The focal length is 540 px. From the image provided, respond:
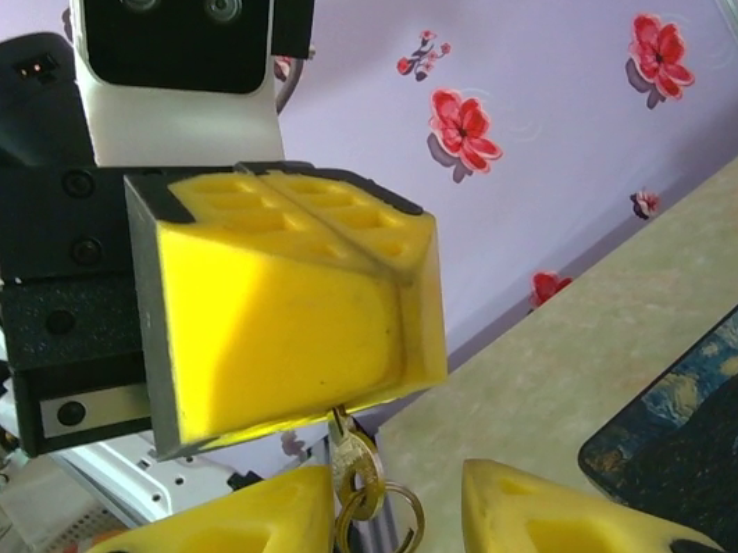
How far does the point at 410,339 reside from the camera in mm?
73

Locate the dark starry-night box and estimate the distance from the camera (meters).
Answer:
[731, 416], 0.264 meters

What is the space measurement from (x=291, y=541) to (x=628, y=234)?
77.1 cm

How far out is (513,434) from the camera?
50.3cm

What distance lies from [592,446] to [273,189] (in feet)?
0.906

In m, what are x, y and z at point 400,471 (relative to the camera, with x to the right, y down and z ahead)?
(0.034, 0.206, 0.570)

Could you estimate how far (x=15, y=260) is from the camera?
0.116 meters

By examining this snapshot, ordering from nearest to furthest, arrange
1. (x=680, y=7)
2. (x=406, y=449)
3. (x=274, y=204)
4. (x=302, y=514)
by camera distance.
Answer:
1. (x=302, y=514)
2. (x=274, y=204)
3. (x=406, y=449)
4. (x=680, y=7)

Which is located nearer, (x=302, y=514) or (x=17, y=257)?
(x=302, y=514)

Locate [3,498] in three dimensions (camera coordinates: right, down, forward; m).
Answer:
(-0.540, 0.328, 0.811)

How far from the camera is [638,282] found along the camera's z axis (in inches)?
22.26

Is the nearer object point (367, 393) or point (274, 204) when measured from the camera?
point (367, 393)

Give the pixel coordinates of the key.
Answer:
(357, 460)

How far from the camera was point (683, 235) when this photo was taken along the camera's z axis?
1.914 feet

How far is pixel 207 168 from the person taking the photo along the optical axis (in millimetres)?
135

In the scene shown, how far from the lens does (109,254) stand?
0.123 meters

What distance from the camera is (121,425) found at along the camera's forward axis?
0.443 feet

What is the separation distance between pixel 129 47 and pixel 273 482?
0.099 m

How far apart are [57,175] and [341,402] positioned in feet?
0.285
